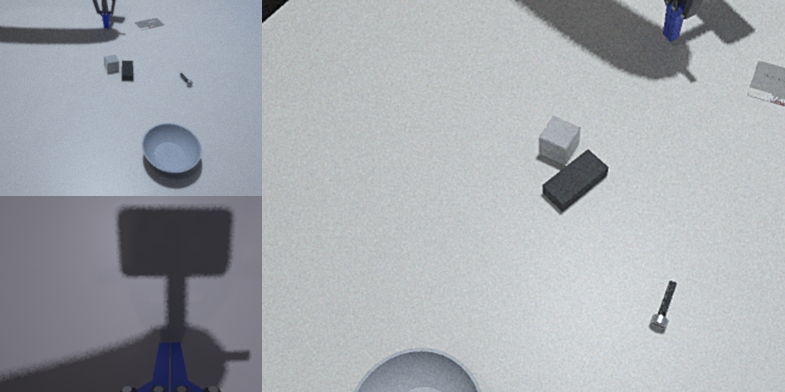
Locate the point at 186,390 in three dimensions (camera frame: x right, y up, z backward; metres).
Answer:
(0.026, -0.046, -0.091)

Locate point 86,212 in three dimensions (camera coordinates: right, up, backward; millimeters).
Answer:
(-27, 51, -134)

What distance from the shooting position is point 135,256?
0.450ft

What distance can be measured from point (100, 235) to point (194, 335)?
3.82 inches

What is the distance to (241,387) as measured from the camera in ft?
0.504

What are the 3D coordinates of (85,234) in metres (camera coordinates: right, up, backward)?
(-0.028, 0.039, -0.138)

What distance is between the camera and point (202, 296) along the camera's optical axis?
138 millimetres

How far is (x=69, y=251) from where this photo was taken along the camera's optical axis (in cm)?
14.2

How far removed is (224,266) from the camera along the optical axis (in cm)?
13.0

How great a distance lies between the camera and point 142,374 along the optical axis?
161 millimetres

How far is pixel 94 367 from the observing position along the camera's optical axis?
0.164m

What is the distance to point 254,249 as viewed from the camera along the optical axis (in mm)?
124

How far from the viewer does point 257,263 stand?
127 millimetres
